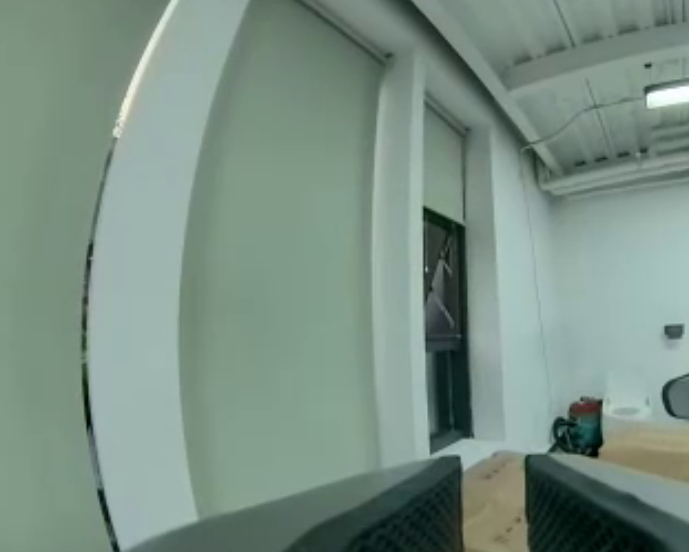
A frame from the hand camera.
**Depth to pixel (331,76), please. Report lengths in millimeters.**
1448

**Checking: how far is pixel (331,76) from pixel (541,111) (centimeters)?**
187.0

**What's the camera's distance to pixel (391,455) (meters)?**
1.311

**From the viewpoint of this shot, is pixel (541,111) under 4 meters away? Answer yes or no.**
Yes.

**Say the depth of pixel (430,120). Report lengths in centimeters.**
197.6

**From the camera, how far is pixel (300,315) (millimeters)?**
1233

